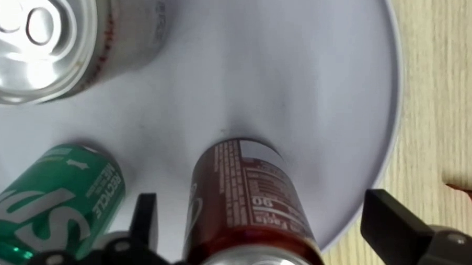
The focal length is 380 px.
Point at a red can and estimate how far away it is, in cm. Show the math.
Pixel: (250, 203)
Edge pixels: (187, 220), (303, 211)
Apparent size = √((303 − 187)² + (220 − 211)²) = 116 px
Physical size ≈ 4.9 cm
Distance from the camera = focal length × physical size ÷ apparent size = 380 × 4.9 ÷ 116 = 16.1 cm
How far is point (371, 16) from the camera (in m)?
0.186
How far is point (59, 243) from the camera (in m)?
0.165
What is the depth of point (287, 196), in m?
0.168
